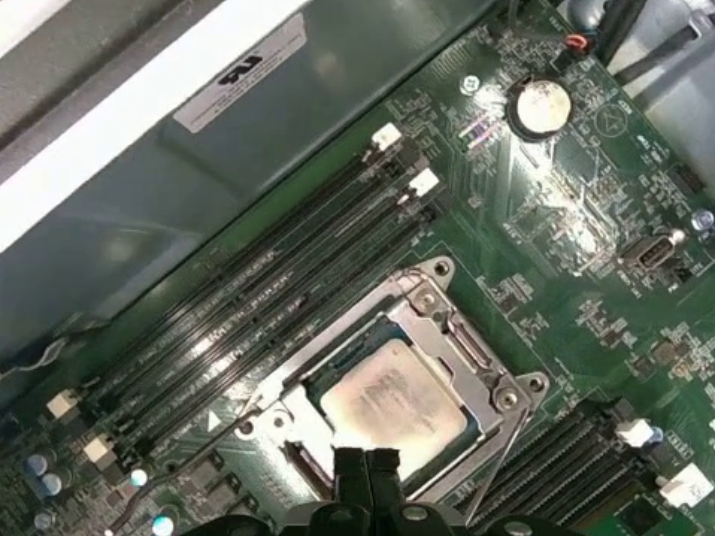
Along the camera's viewing axis, the case wall located at (232, 151) is 15.0 cm out.
Along the camera's viewing axis, the cpu cover located at (453, 332) is 21.8 cm out.
Along the camera's viewing axis, the point at (257, 327) is 21.9 cm out.
Along the camera's viewing axis, the point at (364, 220) is 21.8 cm out.
